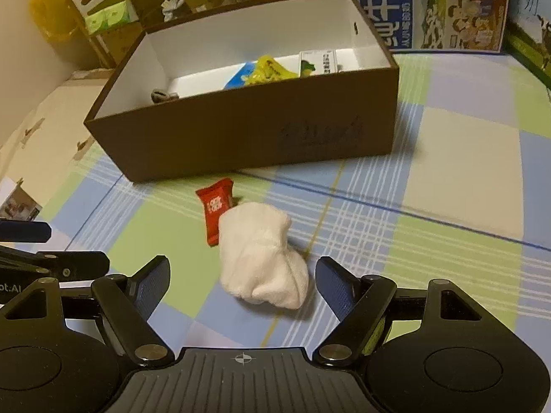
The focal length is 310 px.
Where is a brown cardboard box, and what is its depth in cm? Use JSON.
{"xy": [244, 132], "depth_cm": 32.5}
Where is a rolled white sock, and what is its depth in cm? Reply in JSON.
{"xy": [263, 255], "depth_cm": 24.4}
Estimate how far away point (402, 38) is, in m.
0.417
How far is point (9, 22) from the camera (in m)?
1.122
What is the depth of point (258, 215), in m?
0.256
